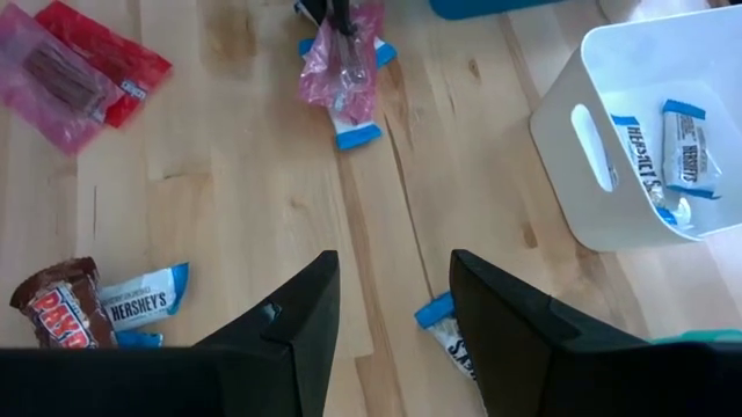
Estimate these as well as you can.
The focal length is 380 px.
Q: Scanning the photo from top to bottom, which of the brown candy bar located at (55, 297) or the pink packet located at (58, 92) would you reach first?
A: The pink packet.
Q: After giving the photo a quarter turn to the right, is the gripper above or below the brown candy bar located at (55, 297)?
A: Below.
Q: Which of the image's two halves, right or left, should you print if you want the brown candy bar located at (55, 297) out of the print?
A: Right.
